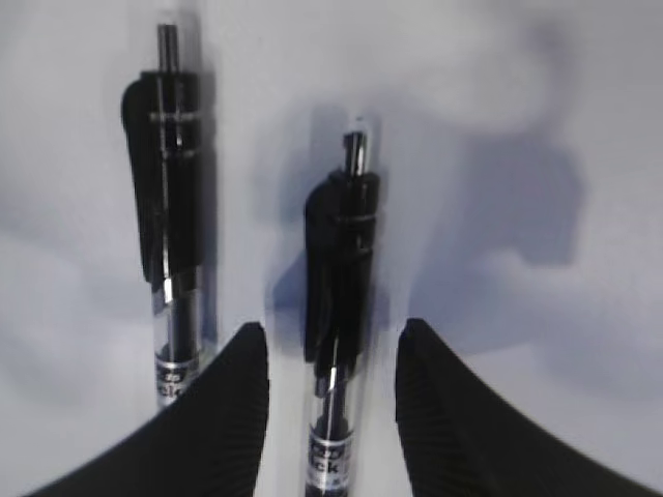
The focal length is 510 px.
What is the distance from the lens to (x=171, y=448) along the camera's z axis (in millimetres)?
70

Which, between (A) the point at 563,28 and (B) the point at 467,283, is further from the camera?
(B) the point at 467,283

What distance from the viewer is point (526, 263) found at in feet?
0.39

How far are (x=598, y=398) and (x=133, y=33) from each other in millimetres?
139

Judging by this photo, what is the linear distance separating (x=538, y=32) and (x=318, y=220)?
0.191 ft

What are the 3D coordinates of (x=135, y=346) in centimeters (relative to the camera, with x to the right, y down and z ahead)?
(-5.3, 3.1, 13.6)

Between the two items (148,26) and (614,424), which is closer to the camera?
(148,26)

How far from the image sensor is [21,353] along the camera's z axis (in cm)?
14.0

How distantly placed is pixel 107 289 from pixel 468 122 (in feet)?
0.32

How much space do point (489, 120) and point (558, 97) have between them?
1.4 cm

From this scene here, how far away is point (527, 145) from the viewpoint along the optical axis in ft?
0.36

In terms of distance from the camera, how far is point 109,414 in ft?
0.47

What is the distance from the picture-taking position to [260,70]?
0.11 meters

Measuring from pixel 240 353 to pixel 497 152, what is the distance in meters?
0.07

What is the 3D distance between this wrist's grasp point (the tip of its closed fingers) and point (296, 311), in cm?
1.1

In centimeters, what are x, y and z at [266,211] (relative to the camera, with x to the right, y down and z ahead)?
(-1.6, -0.4, 12.0)

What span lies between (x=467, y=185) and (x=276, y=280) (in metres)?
0.05

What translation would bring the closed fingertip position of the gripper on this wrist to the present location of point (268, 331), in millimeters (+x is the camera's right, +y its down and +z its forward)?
(-15, 1, 9)

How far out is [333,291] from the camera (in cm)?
11.5

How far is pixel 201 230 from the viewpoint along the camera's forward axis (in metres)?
0.12

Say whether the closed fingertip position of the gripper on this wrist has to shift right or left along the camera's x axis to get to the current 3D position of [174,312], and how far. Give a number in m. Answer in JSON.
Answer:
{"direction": "left", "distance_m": 0.037}

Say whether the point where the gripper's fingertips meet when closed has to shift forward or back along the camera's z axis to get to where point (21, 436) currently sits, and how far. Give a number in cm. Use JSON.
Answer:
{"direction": "forward", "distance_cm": 2.9}

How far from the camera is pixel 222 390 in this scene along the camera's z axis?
0.09 metres

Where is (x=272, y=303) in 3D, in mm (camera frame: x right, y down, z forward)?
(-15, 19, 128)
